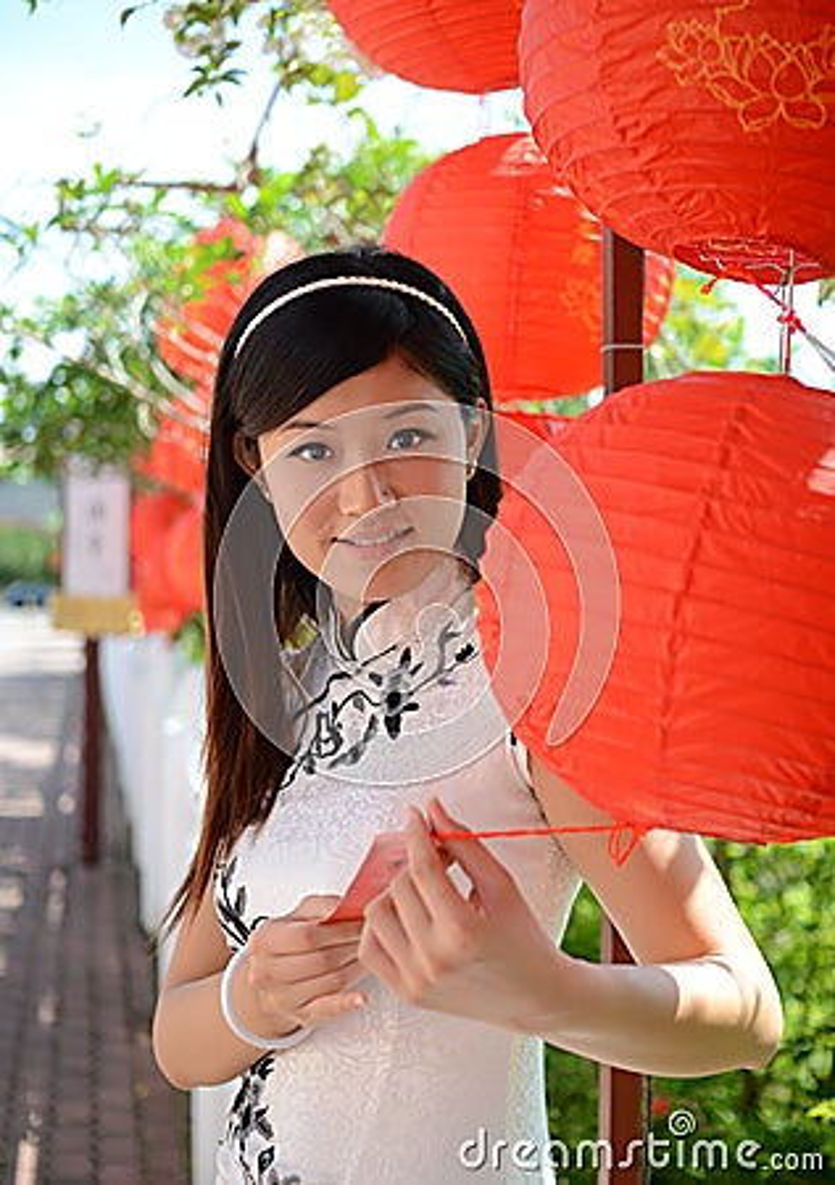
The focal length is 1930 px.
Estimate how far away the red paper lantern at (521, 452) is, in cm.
177.9
